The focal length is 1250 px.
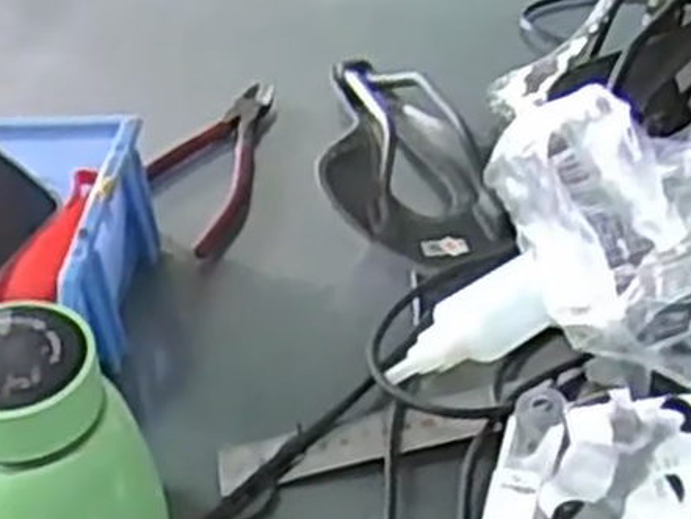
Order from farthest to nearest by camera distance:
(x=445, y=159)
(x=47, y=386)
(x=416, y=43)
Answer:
(x=416, y=43) > (x=445, y=159) > (x=47, y=386)

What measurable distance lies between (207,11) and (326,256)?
0.282 m

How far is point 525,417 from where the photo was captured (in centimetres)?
55.4

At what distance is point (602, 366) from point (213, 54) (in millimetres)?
455

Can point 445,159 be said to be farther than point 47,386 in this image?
Yes

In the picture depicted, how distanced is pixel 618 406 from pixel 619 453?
0.029m

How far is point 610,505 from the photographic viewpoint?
50.7cm

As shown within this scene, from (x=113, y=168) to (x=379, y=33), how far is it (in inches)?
12.15

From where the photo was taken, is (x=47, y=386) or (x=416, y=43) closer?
(x=47, y=386)

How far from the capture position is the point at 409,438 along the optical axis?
0.586m

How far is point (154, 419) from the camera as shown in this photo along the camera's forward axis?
0.736m

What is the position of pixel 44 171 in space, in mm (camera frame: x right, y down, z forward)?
(-169, -49, 704)

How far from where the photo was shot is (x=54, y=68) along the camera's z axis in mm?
926

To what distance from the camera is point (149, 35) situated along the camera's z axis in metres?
0.946

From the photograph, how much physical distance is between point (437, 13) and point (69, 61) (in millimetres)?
275

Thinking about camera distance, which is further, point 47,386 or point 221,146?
point 221,146

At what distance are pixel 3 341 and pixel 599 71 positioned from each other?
40.8cm

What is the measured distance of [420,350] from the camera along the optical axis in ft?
2.039

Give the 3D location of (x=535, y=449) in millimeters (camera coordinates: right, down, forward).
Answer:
(83, 83, 545)

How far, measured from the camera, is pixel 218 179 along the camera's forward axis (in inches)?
31.85

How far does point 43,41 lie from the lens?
3.116 ft

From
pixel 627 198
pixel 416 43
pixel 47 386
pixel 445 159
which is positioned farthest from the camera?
pixel 416 43

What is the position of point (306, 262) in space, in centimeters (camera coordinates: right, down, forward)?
(-2.4, 0.2, 78.1)
